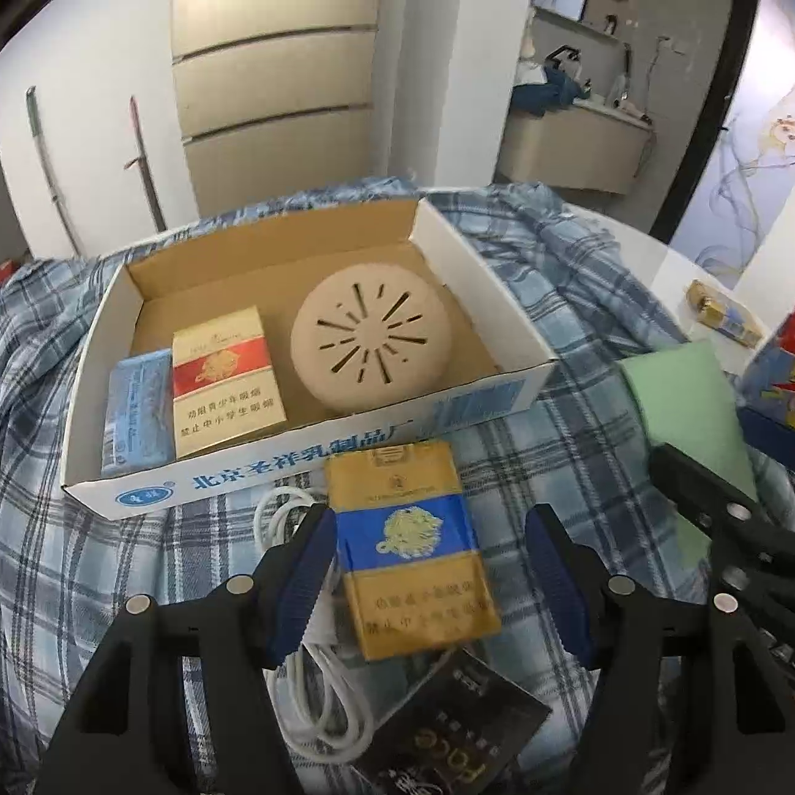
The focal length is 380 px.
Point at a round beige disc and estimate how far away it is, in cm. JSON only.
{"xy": [369, 338], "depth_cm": 18.1}
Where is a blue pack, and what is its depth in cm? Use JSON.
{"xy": [138, 432], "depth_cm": 13.5}
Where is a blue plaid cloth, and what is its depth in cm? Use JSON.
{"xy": [573, 459], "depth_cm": 18.9}
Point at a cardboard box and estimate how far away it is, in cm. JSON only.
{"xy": [267, 264], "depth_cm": 24.8}
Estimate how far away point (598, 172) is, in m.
1.272
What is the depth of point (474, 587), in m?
0.127
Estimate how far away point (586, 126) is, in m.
1.037
